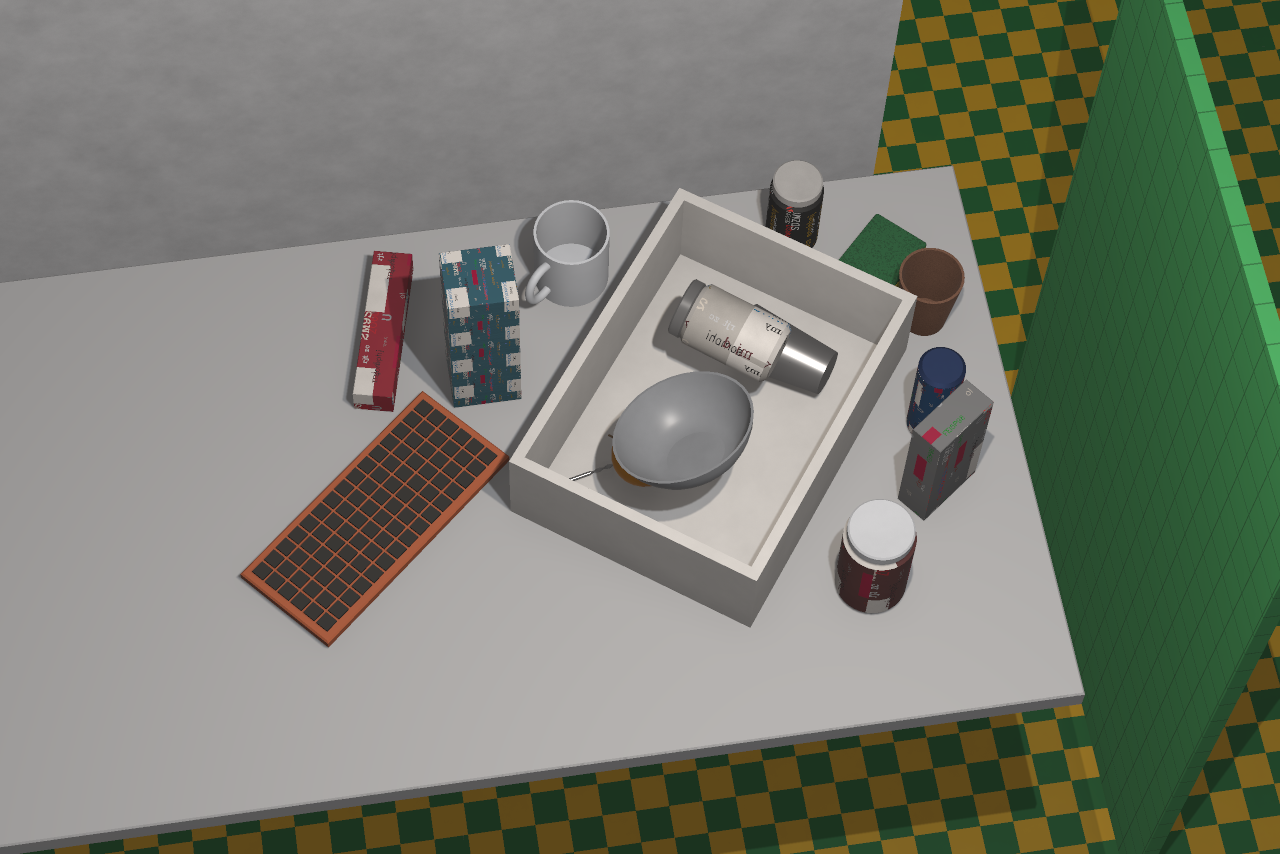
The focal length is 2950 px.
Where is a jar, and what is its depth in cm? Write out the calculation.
Position in the image: (729, 330)
Opposite edges: (678, 304), (780, 355)
Span in the image = √((780 - 678)² + (355 - 304)²) = 114 px
True span ≈ 12.6 cm
Distance from the camera = focal length × true span / span in the image = 2950 × 12.6 / 114 = 326.1 cm
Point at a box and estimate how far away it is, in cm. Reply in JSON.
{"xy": [383, 331], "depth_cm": 335.6}
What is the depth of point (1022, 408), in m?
4.04
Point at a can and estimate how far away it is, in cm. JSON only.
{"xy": [934, 382], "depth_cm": 322.9}
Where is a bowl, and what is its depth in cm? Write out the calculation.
Position in the image: (684, 430)
Opposite edges: (616, 459), (752, 404)
Span in the image = √((752 - 616)² + (459 - 404)²) = 147 px
True span ≈ 16.0 cm
Distance from the camera = focal length × true span / span in the image = 2950 × 16.0 / 147 = 321.1 cm
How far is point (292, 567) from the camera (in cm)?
323.4
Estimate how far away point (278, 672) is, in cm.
319.3
